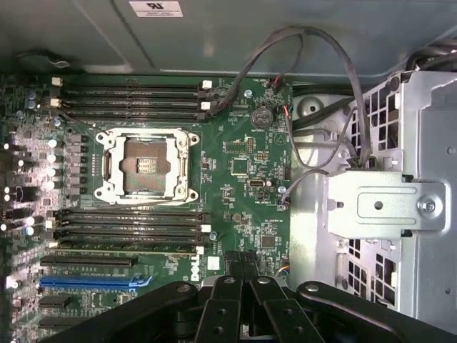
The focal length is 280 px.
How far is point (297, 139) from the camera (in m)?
0.298
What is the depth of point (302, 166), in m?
0.285
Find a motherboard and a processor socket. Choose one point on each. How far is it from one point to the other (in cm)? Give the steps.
Motherboard: pixel (131, 186), depth ~ 27.8 cm
Processor socket: pixel (145, 160), depth ~ 28.0 cm
Offset across the image ~ 2.9 cm
Depth offset = 28.0 - 27.8 = 0.2 cm
Distance = sqrt(offset across the image**2 + depth offset**2) = sqrt(2.9**2 + 0.2**2) = 2.9 cm
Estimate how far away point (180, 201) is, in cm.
27.8
